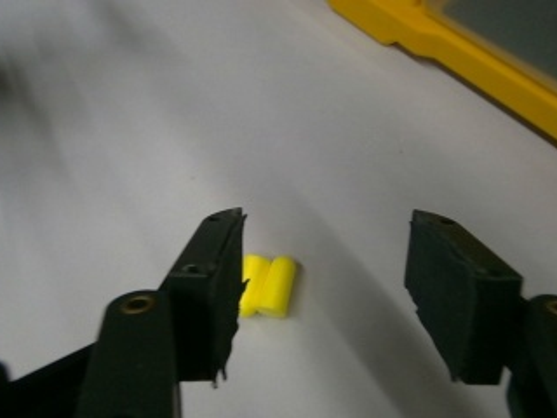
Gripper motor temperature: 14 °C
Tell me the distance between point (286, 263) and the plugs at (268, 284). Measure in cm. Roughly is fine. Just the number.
1
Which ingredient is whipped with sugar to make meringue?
Egg whites
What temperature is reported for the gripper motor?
The gripper motor is at 14 °C.
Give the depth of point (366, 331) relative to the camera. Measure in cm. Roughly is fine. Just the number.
15
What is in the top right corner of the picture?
It is part of a yellow-framed object with a grey panel inside.
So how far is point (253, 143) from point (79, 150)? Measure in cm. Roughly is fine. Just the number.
11
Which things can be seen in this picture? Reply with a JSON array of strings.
["two small yellow cylinders", "yellow frame with a grey panel", "black gripper fingers", "pale grey surface"]
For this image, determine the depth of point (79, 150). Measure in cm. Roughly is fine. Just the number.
23
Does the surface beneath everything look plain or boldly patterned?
It looks plain, with no bold pattern.
